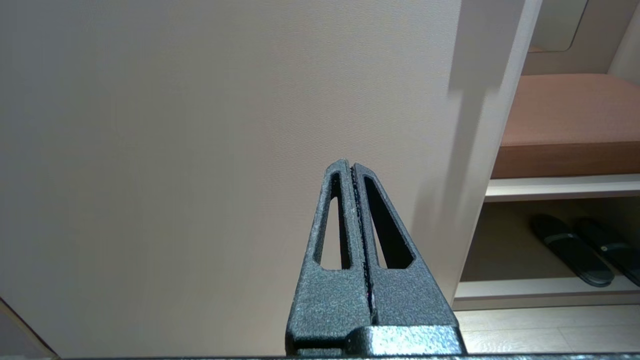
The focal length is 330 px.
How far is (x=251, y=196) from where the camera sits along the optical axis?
21.51 inches

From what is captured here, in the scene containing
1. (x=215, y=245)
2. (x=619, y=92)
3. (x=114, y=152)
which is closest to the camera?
(x=114, y=152)

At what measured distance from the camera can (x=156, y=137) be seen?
1.578 feet

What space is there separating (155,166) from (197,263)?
0.218 metres

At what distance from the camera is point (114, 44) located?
16.12 inches

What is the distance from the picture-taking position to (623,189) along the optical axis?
0.676 m

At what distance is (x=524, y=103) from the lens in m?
0.799

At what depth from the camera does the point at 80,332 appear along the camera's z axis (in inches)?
28.80

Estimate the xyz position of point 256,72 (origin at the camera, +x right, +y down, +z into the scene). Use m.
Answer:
(-0.086, -0.148, 0.437)

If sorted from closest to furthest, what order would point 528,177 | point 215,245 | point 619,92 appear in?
point 215,245 → point 528,177 → point 619,92

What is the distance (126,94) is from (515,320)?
1037mm

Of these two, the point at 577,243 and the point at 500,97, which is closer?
the point at 500,97

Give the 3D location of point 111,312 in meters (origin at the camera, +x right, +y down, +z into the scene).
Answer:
(-0.449, 0.277, 0.693)

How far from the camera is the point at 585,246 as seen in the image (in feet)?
3.173

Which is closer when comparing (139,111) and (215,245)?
(139,111)

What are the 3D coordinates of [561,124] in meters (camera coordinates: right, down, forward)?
(0.531, -0.130, 0.713)

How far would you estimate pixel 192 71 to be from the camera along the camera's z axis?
1.416 ft

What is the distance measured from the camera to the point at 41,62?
16.34 inches

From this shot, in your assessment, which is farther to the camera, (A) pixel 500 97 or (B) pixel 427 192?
(B) pixel 427 192

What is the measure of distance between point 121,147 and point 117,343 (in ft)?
1.779

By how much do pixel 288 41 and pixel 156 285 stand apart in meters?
0.539

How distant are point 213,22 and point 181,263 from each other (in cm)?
43.9

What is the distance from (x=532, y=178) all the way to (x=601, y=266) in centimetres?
45.7
